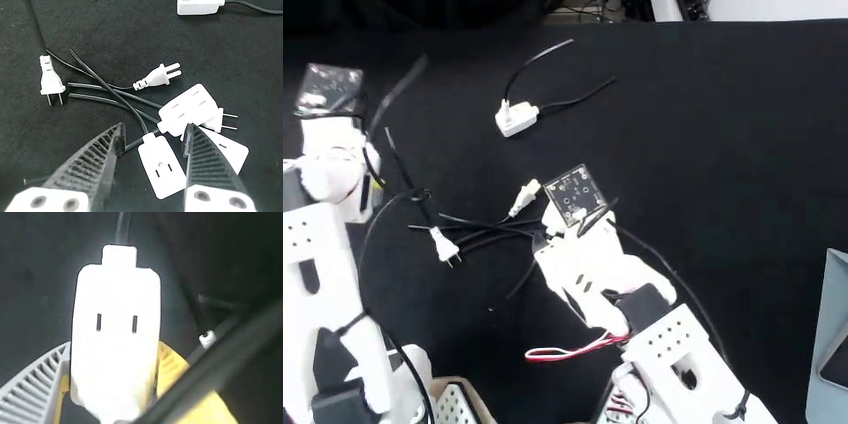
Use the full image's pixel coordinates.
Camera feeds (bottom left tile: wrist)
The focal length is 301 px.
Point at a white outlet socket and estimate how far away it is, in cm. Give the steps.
Position in the image: (114, 321)
Edges: (71, 341), (158, 348)
Apparent span = sqrt((158 - 71)^2 + (348 - 341)^2) = 87 px
Physical span ≈ 3.3 cm
Distance from the camera = focal length * physical span / apparent span = 301 * 3.3 / 87 = 11.4 cm
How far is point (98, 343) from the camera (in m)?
0.11
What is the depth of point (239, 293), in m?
0.25
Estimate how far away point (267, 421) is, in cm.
24.2
